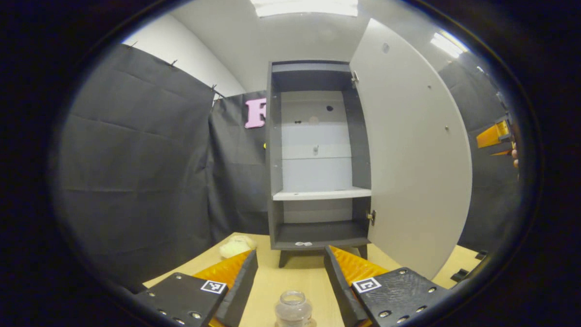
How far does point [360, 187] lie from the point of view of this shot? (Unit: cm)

~65.6 cm

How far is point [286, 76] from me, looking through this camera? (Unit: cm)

~64.6 cm

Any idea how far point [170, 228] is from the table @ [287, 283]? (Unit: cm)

~83.6 cm

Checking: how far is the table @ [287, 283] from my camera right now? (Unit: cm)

~39.3 cm

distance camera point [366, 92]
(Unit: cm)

~47.3 cm

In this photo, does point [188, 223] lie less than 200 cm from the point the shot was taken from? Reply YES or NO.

YES

